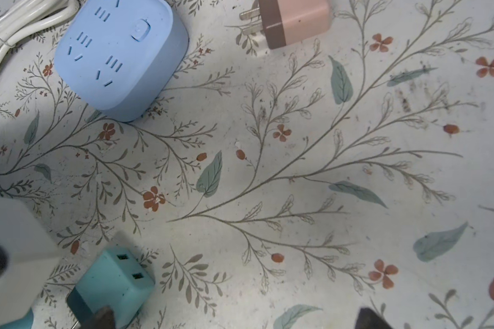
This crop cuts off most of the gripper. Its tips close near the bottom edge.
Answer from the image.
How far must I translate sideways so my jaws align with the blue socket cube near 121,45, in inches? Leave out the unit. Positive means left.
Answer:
3
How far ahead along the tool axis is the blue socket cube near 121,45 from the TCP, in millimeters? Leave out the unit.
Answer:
178
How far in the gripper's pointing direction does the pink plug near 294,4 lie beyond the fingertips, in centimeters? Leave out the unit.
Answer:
15
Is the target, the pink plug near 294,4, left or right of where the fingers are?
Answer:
right
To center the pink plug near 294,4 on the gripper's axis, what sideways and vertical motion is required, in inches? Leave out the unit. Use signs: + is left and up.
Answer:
-2, 4
